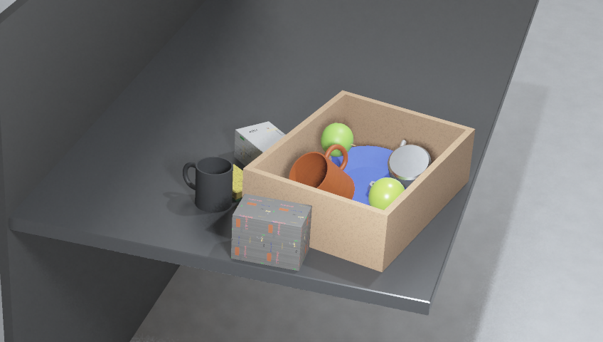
> Estimate the camera's range to the box at [271, 231]. Round it. Spell it out.
Two hundred fifty-one centimetres
> Judge whether the can at [408, 163] lies more than 700 centimetres away from the camera. Reply YES or NO.
NO
> How far is the mug at [323, 172] away from the box at [271, 231]? Round it. Spell it out.
Twenty-four centimetres
> In this picture, how far from the camera is the mug at [323, 172]? Round it. Spell it out.
Two hundred seventy centimetres
